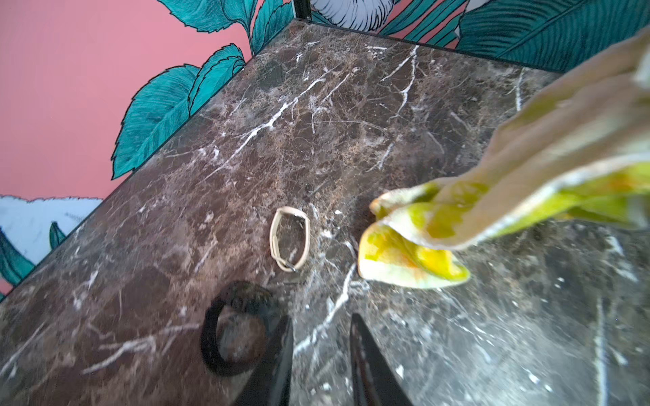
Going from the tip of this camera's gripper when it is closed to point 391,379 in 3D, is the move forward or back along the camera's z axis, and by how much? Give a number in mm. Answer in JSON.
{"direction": "back", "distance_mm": 34}

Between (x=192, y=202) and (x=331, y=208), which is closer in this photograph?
(x=331, y=208)

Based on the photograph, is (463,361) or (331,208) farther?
(331,208)

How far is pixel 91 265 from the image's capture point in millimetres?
303

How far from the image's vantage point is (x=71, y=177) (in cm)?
34.2

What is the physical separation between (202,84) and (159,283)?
359 millimetres

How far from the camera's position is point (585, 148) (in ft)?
0.389

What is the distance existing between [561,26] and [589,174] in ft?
1.465

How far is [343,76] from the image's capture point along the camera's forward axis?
42.0 cm

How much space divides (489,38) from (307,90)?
1.195 ft

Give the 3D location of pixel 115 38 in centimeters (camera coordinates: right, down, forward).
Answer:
(-29.2, -21.3, 32.5)

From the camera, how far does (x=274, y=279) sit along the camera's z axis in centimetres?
26.5

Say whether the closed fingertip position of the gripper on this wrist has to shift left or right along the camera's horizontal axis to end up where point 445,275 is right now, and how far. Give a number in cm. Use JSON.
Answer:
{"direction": "right", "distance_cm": 12.4}

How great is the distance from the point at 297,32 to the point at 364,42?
15.9 cm

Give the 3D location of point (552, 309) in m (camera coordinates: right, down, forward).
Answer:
(0.224, 0.102, 0.219)

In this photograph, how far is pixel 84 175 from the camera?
353 mm

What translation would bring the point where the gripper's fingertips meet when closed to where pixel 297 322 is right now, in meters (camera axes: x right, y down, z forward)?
(-0.023, 0.074, 0.146)

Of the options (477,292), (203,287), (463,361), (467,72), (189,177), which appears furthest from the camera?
(467,72)

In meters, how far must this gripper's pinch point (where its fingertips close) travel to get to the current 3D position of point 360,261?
0.167

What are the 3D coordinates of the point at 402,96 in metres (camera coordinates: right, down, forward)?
(0.137, -0.155, 0.377)

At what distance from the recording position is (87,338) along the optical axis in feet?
0.853

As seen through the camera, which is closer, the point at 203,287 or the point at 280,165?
the point at 203,287

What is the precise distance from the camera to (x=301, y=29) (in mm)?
513

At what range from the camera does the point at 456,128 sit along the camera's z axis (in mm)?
333

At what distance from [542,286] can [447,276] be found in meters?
0.098

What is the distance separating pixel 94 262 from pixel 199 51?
0.367 meters

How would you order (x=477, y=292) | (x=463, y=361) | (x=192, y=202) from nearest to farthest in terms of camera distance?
1. (x=463, y=361)
2. (x=477, y=292)
3. (x=192, y=202)
